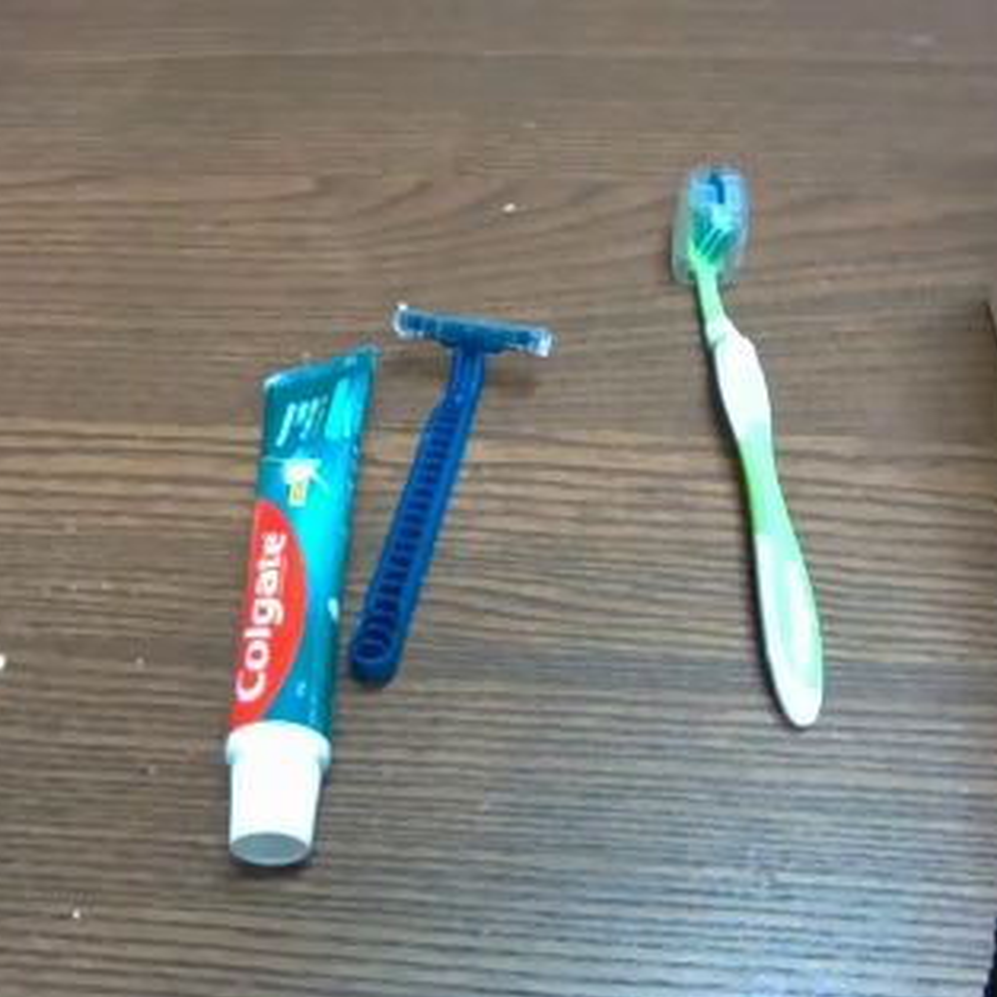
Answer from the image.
Compared with panning left, does panning the camera right carry less or more chance of the toothpaste tube blocking the middle of the view?
Less
From the viewpoint of someone looking back toward the camera, is the toothpaste tube on their right or left?
Right
